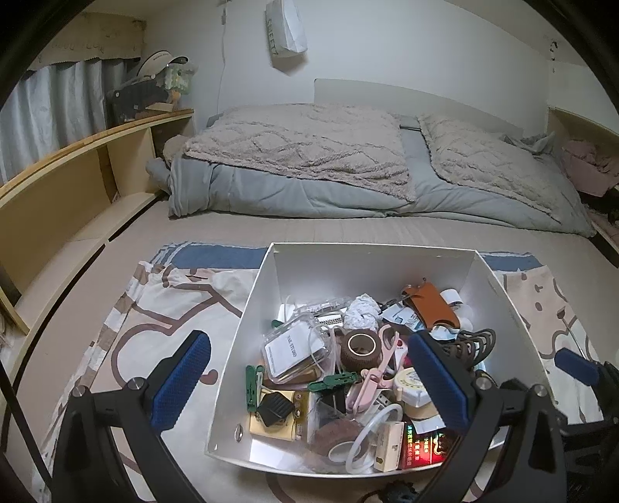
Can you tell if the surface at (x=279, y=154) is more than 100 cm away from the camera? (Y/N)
N

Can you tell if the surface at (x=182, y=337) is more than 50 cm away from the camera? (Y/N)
N

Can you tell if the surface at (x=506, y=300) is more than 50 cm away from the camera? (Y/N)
N

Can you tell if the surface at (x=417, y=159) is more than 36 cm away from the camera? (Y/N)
Y

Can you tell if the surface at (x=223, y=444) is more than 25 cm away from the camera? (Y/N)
N

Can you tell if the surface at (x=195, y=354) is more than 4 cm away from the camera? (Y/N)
Y

